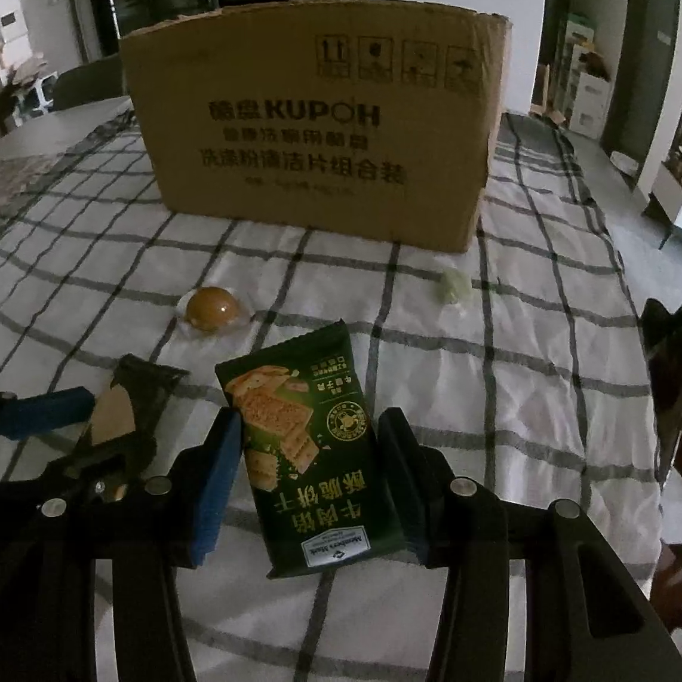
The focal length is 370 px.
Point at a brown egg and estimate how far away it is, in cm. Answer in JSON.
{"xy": [213, 308], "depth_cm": 19.7}
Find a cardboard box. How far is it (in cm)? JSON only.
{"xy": [352, 117], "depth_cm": 17.6}
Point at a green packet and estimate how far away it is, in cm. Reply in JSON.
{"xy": [322, 500], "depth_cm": 10.5}
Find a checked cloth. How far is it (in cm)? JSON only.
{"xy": [528, 384], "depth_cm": 16.2}
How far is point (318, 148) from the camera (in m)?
0.199
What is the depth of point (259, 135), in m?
0.203
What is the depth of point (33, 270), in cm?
25.6
